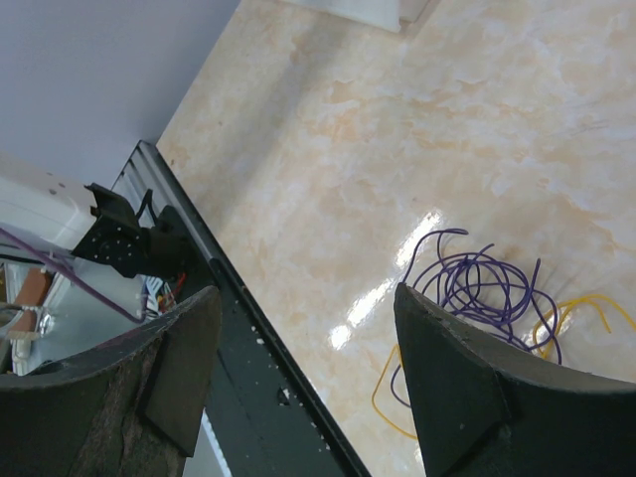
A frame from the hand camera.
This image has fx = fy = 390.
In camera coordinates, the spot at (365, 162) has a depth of 16 inches.
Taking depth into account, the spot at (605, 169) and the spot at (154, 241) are 18 inches apart.
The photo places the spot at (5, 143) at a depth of 24 inches.
